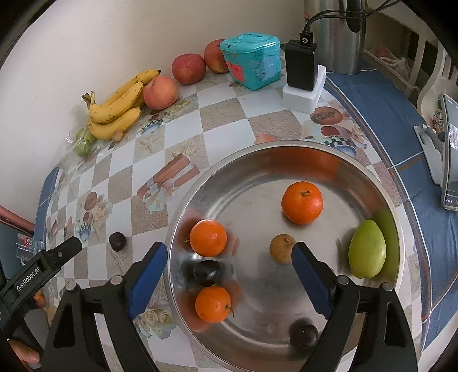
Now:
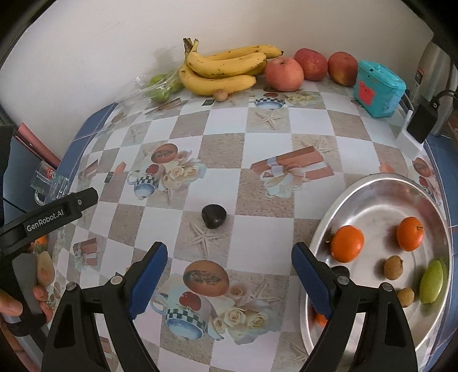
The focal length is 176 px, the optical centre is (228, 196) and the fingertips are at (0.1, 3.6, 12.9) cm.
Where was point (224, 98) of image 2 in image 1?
[120, 137]
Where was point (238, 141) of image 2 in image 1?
[128, 174]
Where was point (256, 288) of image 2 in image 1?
[156, 290]
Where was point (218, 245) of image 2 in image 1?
[127, 262]
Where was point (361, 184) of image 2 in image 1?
[210, 174]
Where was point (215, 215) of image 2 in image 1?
[117, 240]
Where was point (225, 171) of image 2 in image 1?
[122, 203]
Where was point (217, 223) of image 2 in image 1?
[120, 246]
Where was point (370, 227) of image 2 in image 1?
[246, 211]
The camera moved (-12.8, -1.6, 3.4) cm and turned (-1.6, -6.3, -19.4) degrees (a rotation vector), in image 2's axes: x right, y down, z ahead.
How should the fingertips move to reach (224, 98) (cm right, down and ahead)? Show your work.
Match in image 1: (120, 137)
Lens distortion: too large to triangulate
Estimated depth ≈ 28.0 cm
Right of the camera ≈ -0.6 cm
Down from the camera ≈ -17.8 cm
Offset = (right, down, depth) − fingertips = (-0.6, -17.8, 28.0) − (0.1, 3.6, 12.9) = (-0.7, -21.4, 15.1) cm
Between the fingers? no
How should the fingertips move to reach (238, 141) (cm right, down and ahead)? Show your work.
Match in image 1: (128, 174)
Lens distortion: too large to triangulate
Estimated depth ≈ 23.9 cm
Right of the camera ≈ 1.4 cm
Down from the camera ≈ -7.8 cm
Offset = (right, down, depth) − fingertips = (1.4, -7.8, 23.9) − (0.1, 3.6, 12.9) = (1.3, -11.4, 11.0) cm
Between the fingers? no
